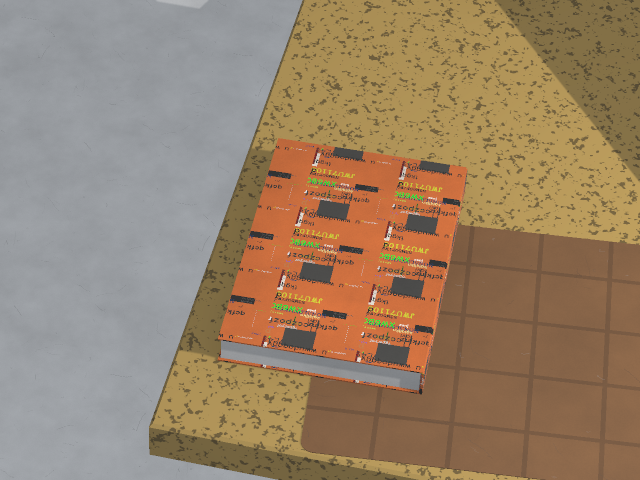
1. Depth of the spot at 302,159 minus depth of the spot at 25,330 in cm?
-79cm
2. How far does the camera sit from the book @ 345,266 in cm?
147cm
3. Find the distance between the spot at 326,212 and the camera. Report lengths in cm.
150cm
